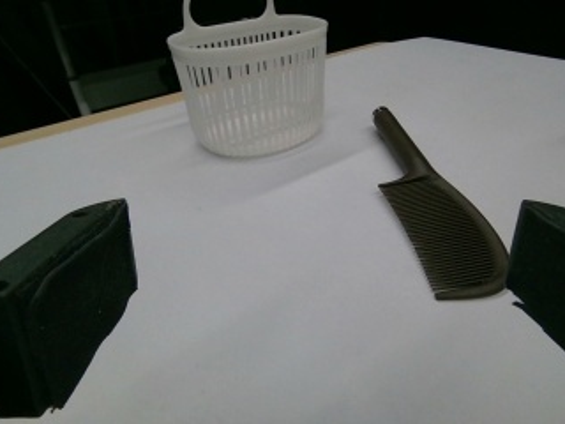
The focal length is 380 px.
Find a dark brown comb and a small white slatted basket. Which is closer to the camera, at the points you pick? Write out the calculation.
Dark brown comb: at (463, 255), depth ≈ 21.8 cm
Small white slatted basket: at (248, 62), depth ≈ 28.1 cm
Depths: 21.8 < 28.1
Closer: dark brown comb
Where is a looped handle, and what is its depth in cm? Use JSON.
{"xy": [189, 25], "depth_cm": 32.6}
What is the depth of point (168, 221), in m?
0.262
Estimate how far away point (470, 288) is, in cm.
19.9
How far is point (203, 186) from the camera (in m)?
0.299
